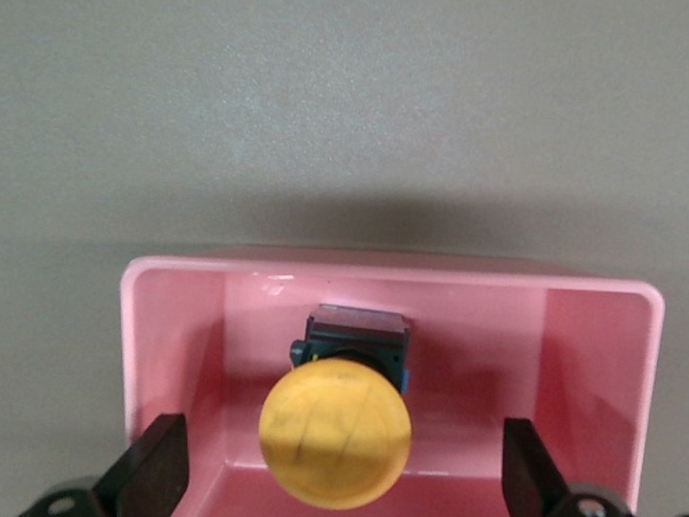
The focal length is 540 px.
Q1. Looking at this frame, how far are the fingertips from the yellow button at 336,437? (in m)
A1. 0.033

